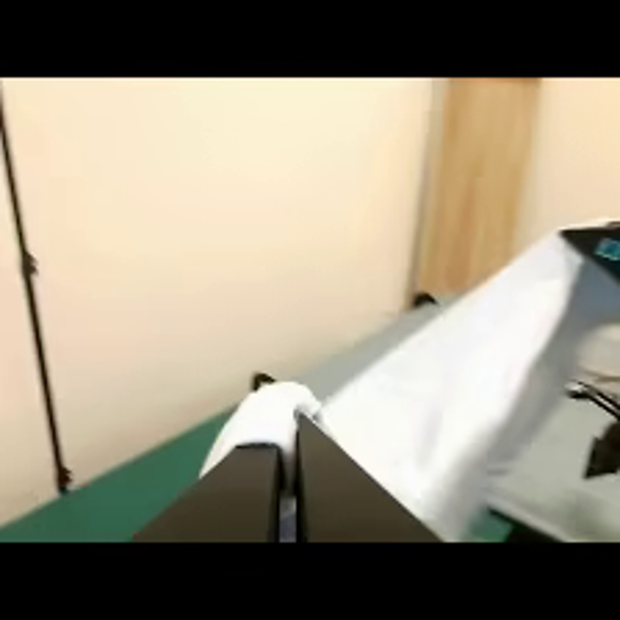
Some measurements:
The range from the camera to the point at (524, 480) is 123 cm.
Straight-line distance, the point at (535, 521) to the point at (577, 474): 19 cm.
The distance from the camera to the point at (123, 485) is 116 cm.
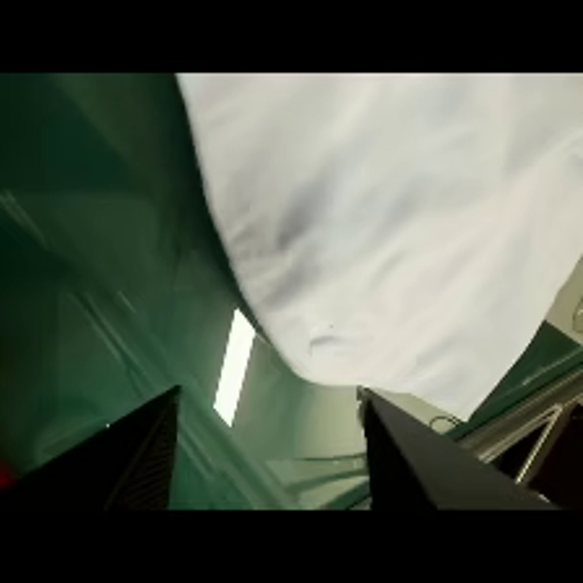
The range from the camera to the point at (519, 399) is 54 cm.
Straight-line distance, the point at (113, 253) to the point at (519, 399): 45 cm.
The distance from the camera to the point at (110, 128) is 16 cm.
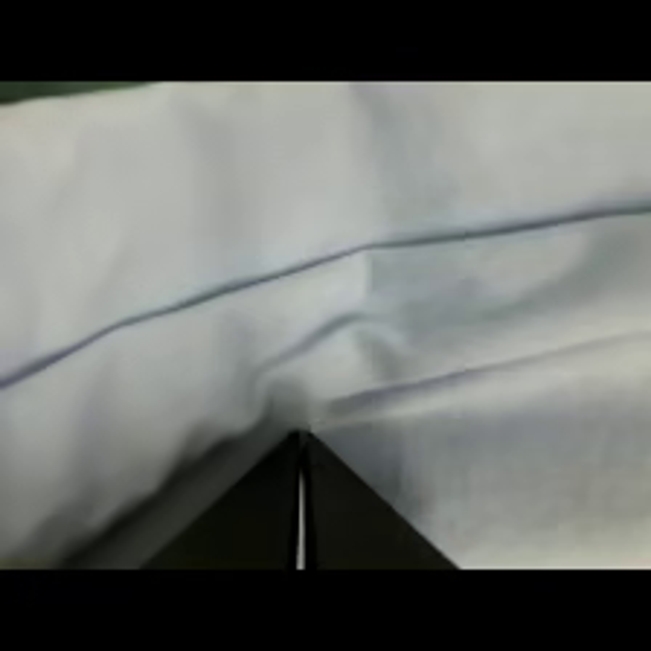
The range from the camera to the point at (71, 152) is 13 cm.
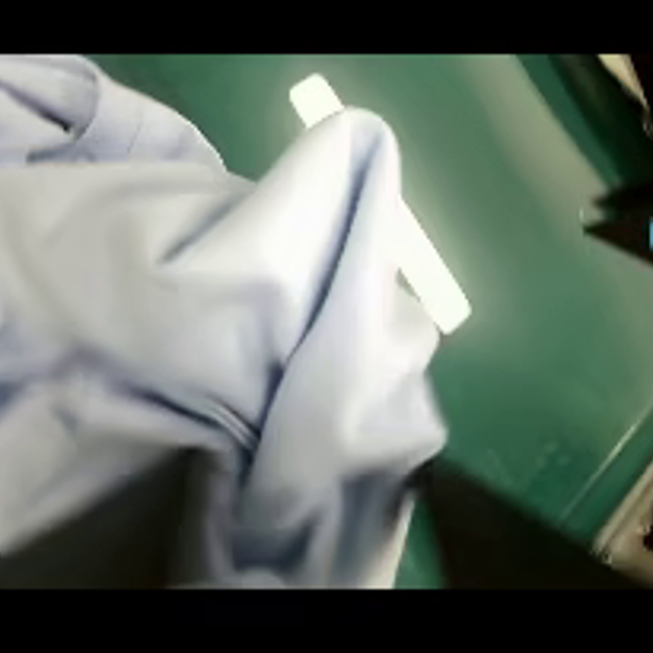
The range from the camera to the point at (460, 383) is 51 cm.
